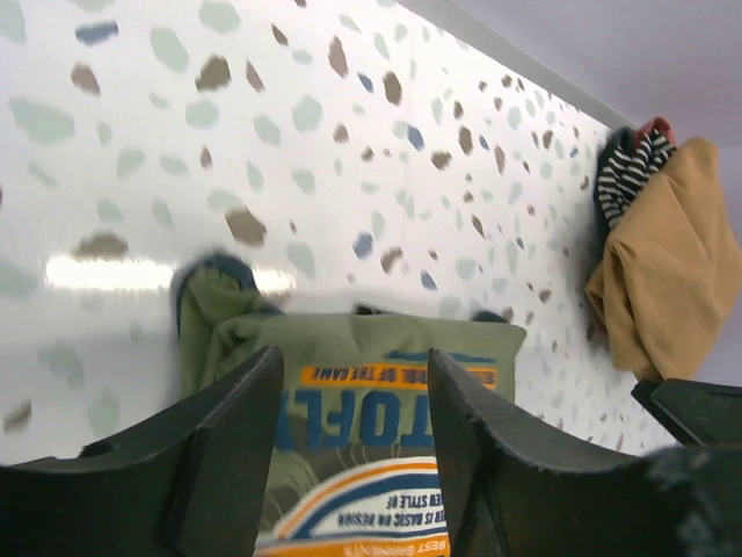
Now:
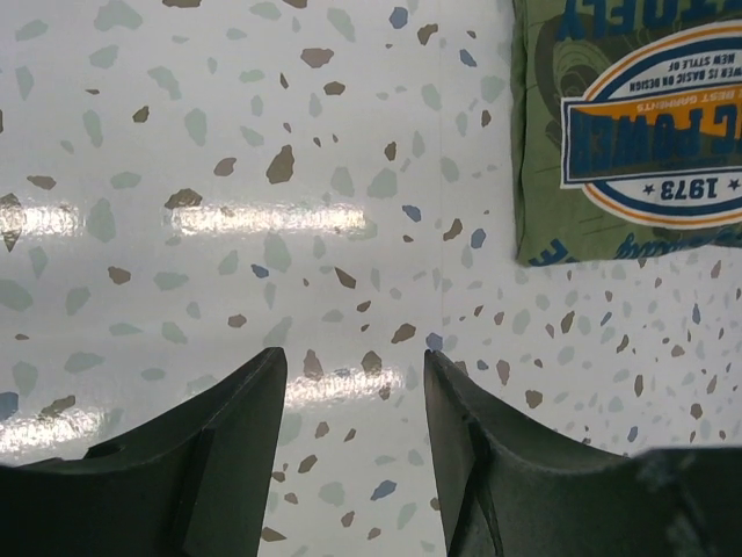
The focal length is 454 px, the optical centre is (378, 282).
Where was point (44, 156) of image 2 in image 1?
out of view
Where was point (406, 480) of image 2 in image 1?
out of view
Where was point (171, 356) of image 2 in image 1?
out of view
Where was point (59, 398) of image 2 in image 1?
out of view
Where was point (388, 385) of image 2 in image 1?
out of view
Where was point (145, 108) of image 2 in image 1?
[26, 407]
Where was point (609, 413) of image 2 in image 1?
out of view
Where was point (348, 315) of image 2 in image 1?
out of view
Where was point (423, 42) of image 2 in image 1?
[387, 269]
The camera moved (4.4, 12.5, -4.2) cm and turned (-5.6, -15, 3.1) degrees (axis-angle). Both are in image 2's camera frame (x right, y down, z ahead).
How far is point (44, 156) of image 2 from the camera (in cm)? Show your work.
In image 1: out of view, so can't triangulate
Depth ≈ 21.9 cm
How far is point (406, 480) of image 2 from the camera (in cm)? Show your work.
In image 1: out of view, so can't triangulate
Depth ≈ 31.7 cm
